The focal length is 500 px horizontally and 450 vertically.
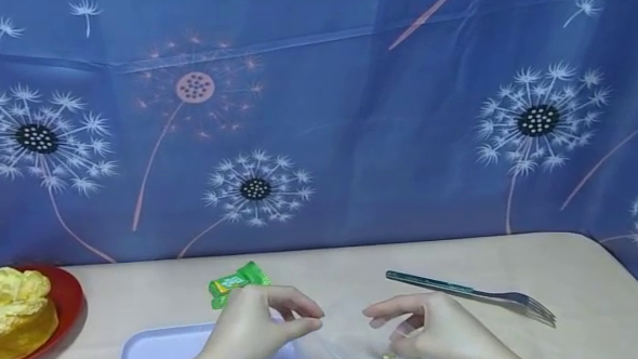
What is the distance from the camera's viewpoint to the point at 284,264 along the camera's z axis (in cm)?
75.4

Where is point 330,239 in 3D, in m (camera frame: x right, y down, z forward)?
(0.015, 0.098, 0.757)

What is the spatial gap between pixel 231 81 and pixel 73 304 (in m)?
0.412

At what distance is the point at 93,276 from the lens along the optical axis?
2.455 feet

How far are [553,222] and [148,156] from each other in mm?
632

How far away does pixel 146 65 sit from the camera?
0.509 metres

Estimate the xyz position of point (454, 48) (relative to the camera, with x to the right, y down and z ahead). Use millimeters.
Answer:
(151, -164, 586)

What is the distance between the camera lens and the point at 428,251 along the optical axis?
786 mm

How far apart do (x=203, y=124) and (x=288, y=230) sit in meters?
0.238

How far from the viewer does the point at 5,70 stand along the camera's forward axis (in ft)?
1.617

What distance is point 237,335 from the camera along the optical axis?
1.470 feet

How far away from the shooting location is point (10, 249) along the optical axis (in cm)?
70.0

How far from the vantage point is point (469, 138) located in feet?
2.248

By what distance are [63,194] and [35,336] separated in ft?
0.681

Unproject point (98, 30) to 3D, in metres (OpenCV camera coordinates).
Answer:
(-0.219, -0.164, 0.473)

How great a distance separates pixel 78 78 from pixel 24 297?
1.040 ft

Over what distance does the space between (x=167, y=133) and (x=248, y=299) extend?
237 millimetres

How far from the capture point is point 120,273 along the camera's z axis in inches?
29.30
